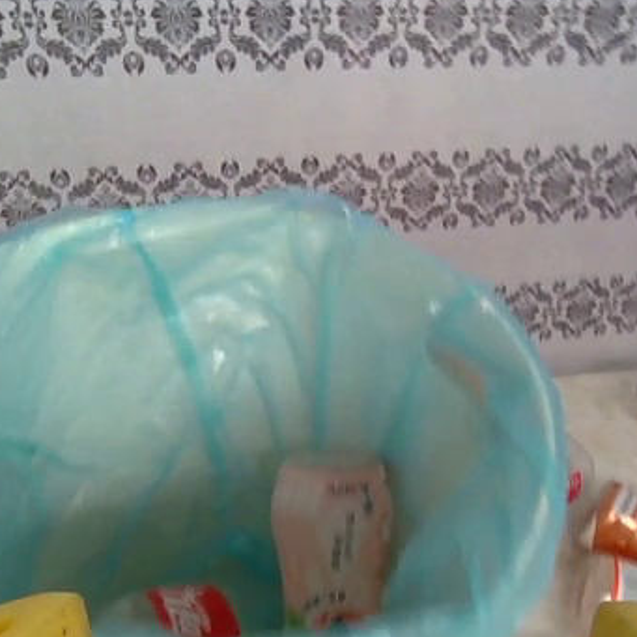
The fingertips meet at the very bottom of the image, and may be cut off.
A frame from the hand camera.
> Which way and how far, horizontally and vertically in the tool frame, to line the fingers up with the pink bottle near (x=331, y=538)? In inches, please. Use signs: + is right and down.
(-0.1, 7.0)
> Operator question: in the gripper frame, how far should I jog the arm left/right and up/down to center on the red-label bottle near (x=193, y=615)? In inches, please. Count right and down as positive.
(-3.0, 8.6)
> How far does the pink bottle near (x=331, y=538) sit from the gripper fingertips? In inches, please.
11.7
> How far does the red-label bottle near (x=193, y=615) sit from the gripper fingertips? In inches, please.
12.6
